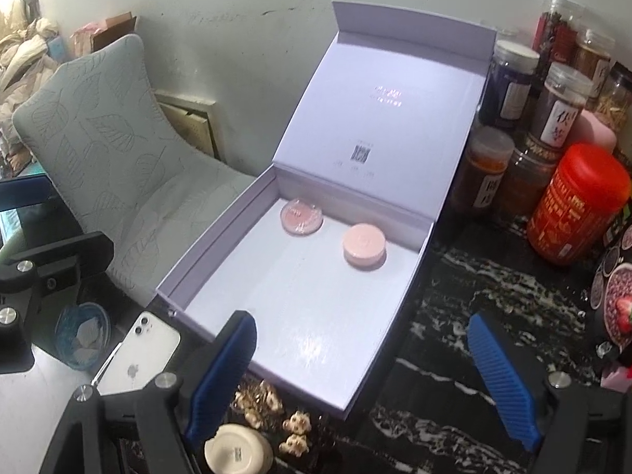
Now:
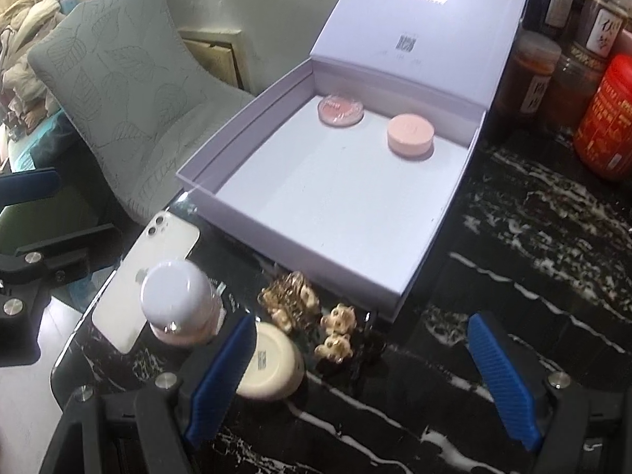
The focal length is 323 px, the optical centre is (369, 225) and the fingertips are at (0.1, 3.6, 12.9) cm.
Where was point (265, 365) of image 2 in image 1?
[240, 458]
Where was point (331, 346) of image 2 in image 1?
[291, 444]
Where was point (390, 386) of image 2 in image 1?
[343, 470]
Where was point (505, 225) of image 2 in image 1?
[449, 328]
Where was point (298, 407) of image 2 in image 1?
out of view
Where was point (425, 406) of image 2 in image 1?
out of view
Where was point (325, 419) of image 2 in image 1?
out of view
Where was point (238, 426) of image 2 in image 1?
out of view
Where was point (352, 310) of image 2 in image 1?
[307, 417]
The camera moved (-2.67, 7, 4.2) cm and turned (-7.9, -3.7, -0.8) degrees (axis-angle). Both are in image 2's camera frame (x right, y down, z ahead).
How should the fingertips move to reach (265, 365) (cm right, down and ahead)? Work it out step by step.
Same point in image 1: (240, 458)
Lens distortion: too large to triangulate
Estimated depth: about 18.8 cm
Right of the camera: about -6.8 cm
Down from the camera: about 9.1 cm
From the fingertips = (right, down, depth) - fingertips = (-6.8, 9.1, 18.8) - (0.1, 3.6, 12.9) = (-6.9, 5.5, 5.9) cm
Would closing now pinch that exact spot? no
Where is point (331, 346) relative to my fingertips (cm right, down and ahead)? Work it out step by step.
Same point in image 1: (291, 444)
Lens distortion: too large to triangulate
Estimated depth: about 20.6 cm
Right of the camera: about -2.5 cm
Down from the camera: about 8.2 cm
From the fingertips = (right, down, depth) - fingertips = (-2.5, 8.2, 20.6) - (0.1, 3.6, 12.9) = (-2.6, 4.6, 7.7) cm
Would closing now pinch that exact spot? no
